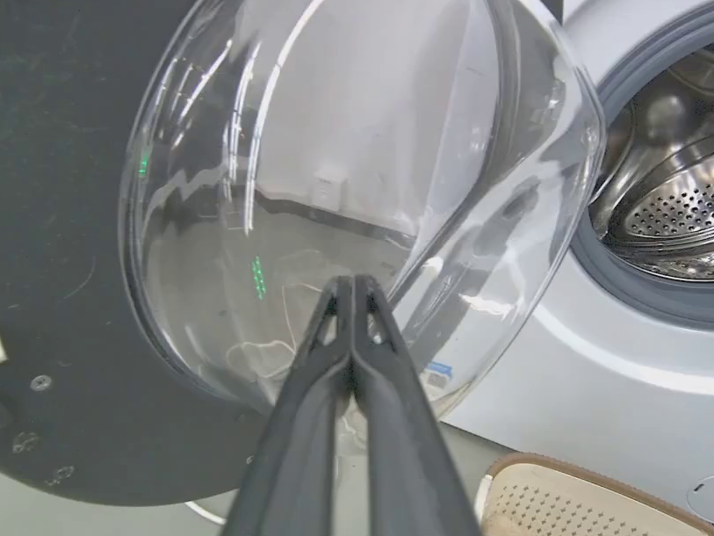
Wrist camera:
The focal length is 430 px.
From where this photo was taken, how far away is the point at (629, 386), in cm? 51.9cm
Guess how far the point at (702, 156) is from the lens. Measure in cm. 68.6cm
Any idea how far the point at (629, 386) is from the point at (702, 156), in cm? 44.1cm
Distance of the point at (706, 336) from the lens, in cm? 47.3cm
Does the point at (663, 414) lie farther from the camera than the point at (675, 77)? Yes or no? no
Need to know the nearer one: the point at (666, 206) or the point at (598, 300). the point at (598, 300)
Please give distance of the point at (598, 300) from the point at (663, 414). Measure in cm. 17.1cm
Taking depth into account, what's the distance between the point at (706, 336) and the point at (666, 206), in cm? 36.1cm
